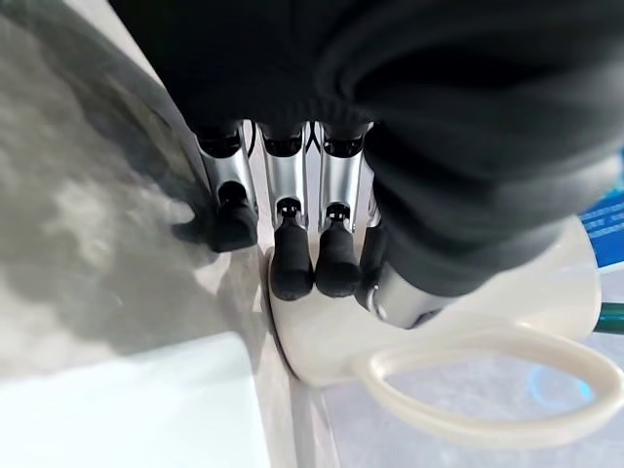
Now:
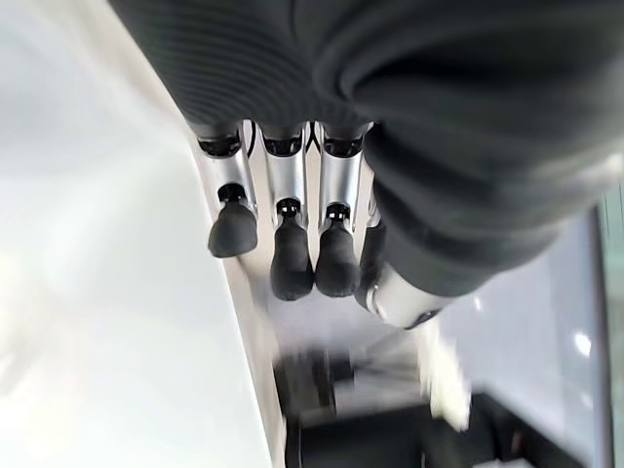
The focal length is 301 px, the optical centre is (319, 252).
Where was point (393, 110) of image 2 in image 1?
on the gripper
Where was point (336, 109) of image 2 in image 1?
on the gripper
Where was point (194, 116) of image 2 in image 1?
on the gripper
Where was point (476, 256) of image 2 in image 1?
on the gripper
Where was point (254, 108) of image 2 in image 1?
on the gripper
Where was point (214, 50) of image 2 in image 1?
on the gripper
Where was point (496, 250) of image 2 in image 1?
on the gripper
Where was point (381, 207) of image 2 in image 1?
on the gripper
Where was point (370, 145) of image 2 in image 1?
on the gripper
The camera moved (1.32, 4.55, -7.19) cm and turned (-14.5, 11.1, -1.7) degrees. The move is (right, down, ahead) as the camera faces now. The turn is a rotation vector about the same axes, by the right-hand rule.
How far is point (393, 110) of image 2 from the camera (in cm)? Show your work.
In image 1: it moves with the camera, so can't triangulate
Estimated depth ≈ 5.7 cm
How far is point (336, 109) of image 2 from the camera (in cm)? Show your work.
In image 1: it moves with the camera, so can't triangulate
Estimated depth ≈ 7.8 cm
